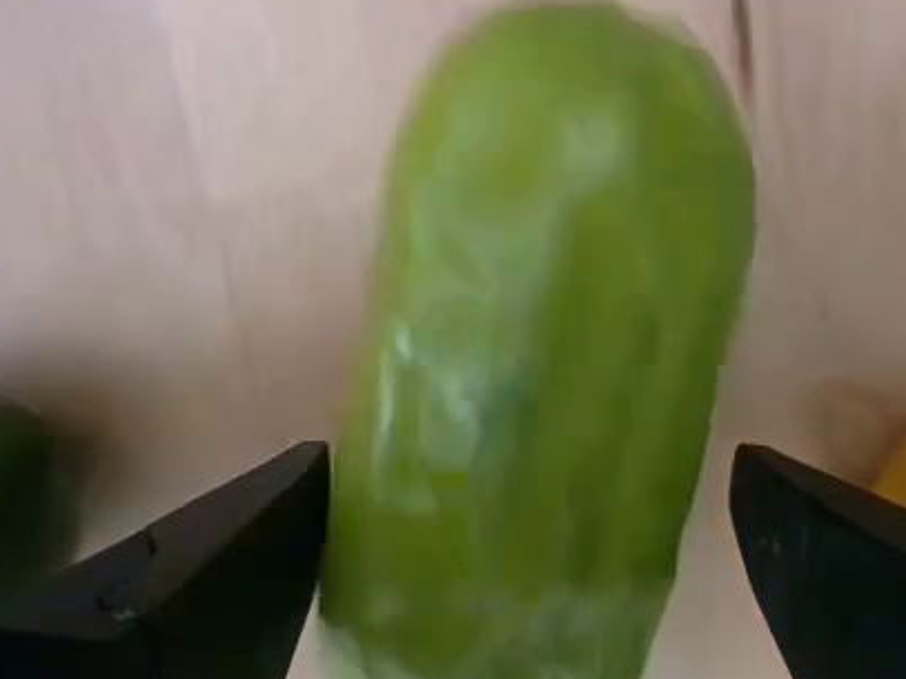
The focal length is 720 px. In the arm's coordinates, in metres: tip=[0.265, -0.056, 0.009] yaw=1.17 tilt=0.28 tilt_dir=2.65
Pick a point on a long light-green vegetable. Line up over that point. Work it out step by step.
Long light-green vegetable: at (535, 339)
Spot straight below the gripper: (540, 471)
Error right in the image ~ -0.004 m
Error up in the image ~ 0.021 m
Image right, in the arm's axes = (cos(yaw), sin(yaw)) = (cos(1.17), sin(1.17)) = (0.390, 0.921)
Image up, in the arm's axes = (-sin(yaw), cos(yaw)) = (-0.921, 0.390)
Move = error right * image right + error up * image up = -0.004 * (0.390, 0.921) + 0.021 * (-0.921, 0.390) = (-0.021, 0.005) m
New position = tip + move = (0.265, -0.056) + (-0.021, 0.005) = (0.244, -0.051) m
Distance to move = sqrt((-0.021)**2 + 0.005**2) = 0.022 m
Lined up already (within 0.02 m)? 0.022 >= 0.02, so no
